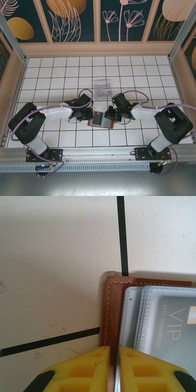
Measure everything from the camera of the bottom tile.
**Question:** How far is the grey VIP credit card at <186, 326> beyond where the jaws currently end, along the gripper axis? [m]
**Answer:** ~0.008 meters

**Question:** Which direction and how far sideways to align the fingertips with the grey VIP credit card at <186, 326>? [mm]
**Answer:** right 43 millimeters

